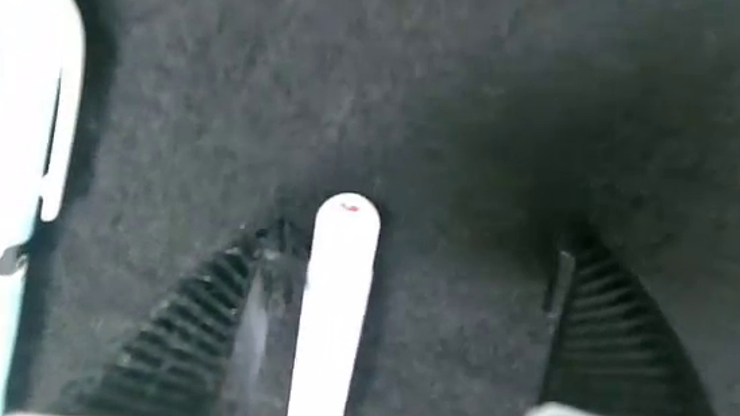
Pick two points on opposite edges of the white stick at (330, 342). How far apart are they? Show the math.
Physical size: about 1.3 cm
Endpoints: (297, 335), (358, 348)
Apparent size = sqrt((358 - 297)^2 + (348 - 335)^2) = 62 px
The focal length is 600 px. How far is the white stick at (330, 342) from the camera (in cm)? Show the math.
Depth = focal length * physical size / apparent size = 600 * 1.3 / 62 = 12.6 cm
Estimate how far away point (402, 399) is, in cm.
13.7
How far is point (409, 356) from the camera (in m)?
0.13
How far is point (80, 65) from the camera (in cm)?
10.0
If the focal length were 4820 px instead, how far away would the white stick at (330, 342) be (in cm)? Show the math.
Depth = focal length * physical size / apparent size = 4820 * 1.3 / 62 = 101.1 cm
